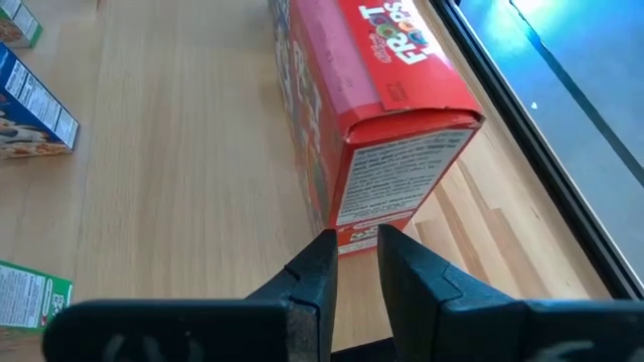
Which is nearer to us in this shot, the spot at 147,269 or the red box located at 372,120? the red box located at 372,120
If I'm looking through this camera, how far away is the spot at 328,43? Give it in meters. 0.098 m
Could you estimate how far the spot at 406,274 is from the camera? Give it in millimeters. 76 mm
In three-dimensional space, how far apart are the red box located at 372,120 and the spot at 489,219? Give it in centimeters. 34.4 cm
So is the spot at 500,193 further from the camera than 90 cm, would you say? no
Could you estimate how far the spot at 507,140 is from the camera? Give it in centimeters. 43.7 cm
